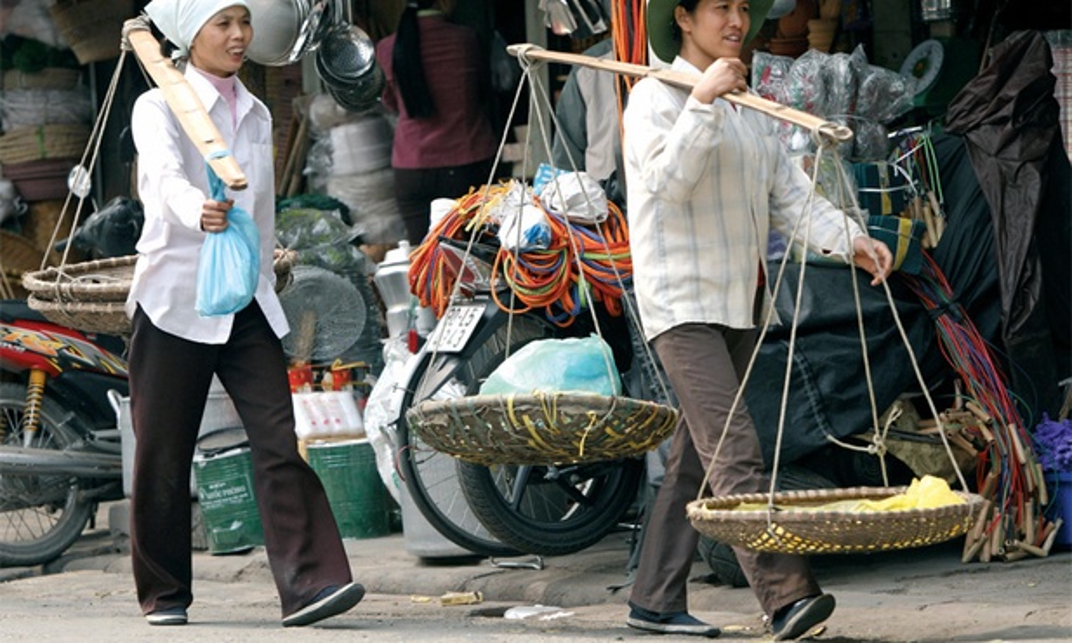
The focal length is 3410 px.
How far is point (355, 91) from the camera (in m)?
15.908
